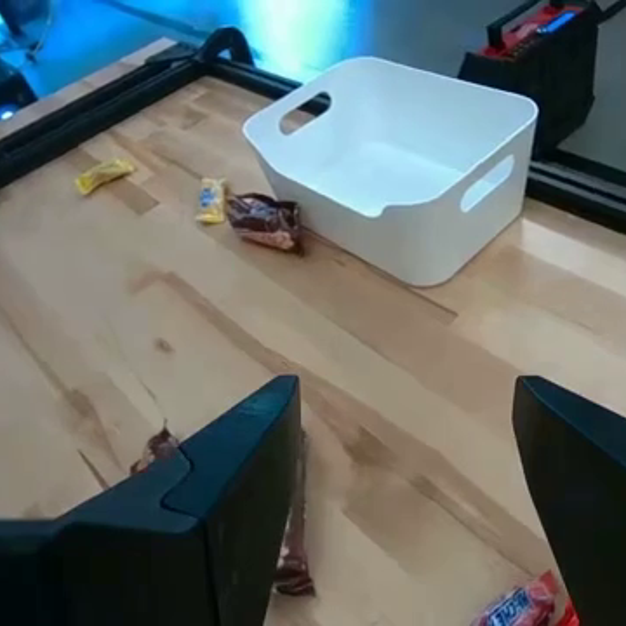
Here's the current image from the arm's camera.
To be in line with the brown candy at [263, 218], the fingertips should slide 93 millimeters to the left.
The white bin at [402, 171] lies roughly 405 millimeters from the fingertips.
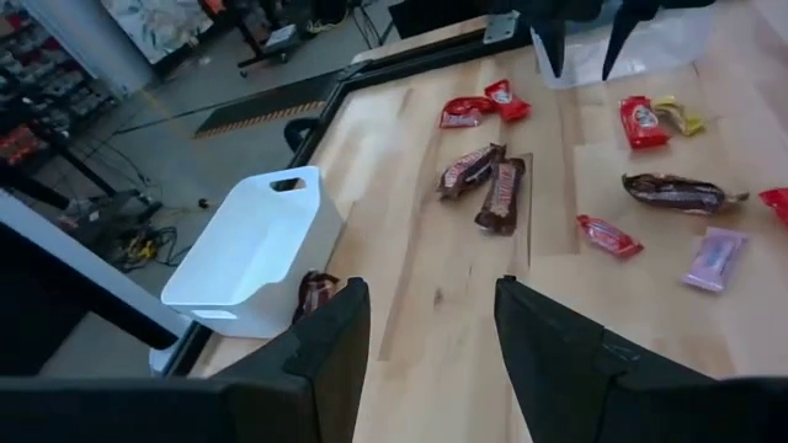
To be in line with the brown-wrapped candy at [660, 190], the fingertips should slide 216 millimeters to the right.
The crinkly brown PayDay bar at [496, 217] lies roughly 305 millimeters from the fingertips.
